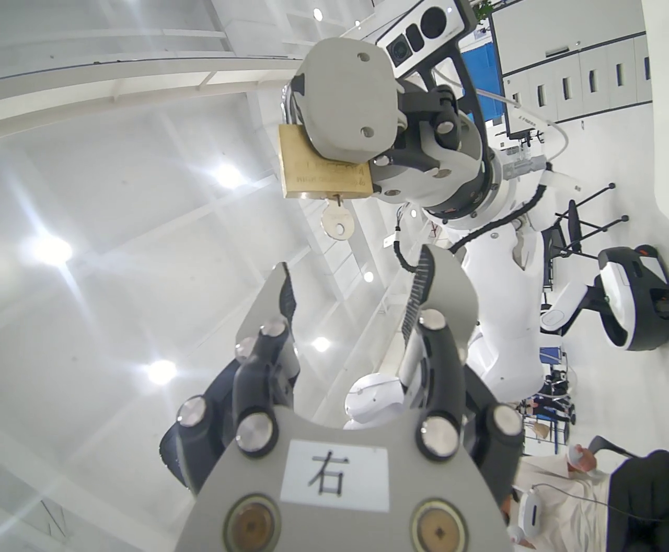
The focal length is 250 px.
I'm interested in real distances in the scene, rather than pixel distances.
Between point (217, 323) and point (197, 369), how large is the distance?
62.2 cm

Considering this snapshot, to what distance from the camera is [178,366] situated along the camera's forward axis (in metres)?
2.894

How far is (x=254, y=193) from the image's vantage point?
360.6cm

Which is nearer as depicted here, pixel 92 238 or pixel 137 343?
pixel 92 238

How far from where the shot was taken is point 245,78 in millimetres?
3148

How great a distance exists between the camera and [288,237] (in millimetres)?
4021

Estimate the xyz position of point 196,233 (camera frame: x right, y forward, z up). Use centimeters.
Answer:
(-175.7, 304.7, 37.6)

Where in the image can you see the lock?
(323,168)

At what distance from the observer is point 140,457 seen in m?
2.539

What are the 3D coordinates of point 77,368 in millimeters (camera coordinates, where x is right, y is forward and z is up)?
(-2497, 2138, -1006)

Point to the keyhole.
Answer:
[338,196]

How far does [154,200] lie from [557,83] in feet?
12.112

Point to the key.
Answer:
(334, 225)

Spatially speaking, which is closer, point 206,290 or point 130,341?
point 130,341

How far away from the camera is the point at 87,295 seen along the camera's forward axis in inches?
86.54

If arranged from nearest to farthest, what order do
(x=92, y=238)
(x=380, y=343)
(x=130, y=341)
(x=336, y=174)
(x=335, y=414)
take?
(x=336, y=174) < (x=92, y=238) < (x=130, y=341) < (x=335, y=414) < (x=380, y=343)

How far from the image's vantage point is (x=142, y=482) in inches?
99.62

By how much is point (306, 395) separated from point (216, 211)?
3145 millimetres

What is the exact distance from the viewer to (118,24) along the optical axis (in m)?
2.300

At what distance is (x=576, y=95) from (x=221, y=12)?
4092mm
